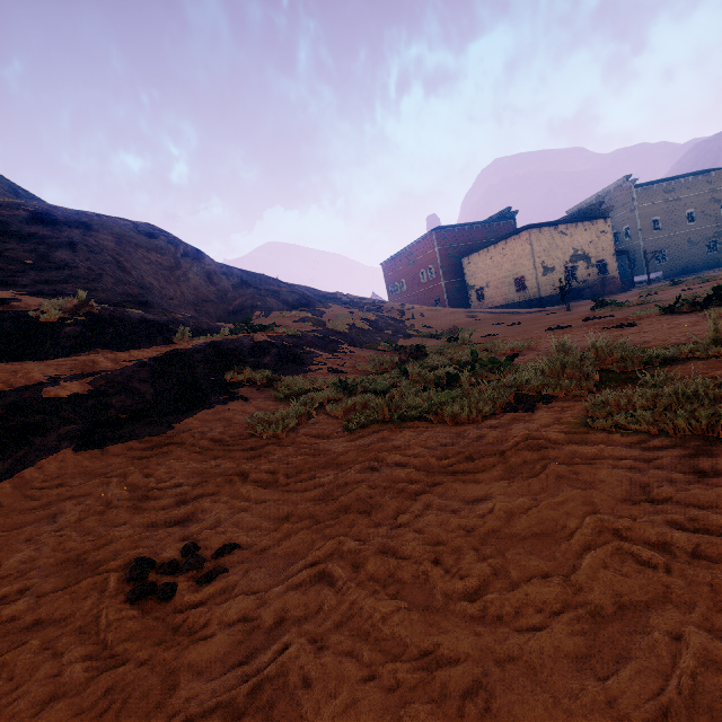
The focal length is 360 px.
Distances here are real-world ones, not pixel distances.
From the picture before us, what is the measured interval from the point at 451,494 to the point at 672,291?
21.4 meters

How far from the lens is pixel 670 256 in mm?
42938

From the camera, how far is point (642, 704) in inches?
40.2

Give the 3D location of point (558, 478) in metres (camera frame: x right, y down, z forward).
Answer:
(1.30, 0.78, 2.38)

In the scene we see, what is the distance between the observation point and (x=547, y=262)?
32562mm

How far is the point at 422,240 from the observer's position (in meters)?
44.3

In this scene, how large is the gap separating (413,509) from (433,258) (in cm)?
4347

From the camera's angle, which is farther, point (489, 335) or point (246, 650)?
point (489, 335)

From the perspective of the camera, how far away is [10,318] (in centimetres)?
759

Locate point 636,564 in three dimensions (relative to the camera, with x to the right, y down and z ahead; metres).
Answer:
(1.17, 0.86, 1.53)

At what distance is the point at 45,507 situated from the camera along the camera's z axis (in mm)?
3412

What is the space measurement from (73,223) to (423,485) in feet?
65.3

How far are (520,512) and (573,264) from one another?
37971mm

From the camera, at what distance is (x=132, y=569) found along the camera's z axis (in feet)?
6.96

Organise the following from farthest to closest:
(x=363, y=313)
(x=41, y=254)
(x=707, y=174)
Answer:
1. (x=707, y=174)
2. (x=363, y=313)
3. (x=41, y=254)

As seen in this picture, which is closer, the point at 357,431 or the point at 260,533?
the point at 260,533

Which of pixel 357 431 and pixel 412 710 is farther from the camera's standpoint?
pixel 357 431

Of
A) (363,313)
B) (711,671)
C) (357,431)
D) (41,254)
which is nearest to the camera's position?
(711,671)

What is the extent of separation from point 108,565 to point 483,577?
7.57 ft

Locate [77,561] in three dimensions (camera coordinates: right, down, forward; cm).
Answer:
(-194, 137, 247)

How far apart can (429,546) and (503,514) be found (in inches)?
19.3

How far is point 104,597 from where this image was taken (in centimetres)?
202

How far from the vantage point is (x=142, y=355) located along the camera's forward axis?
281 inches
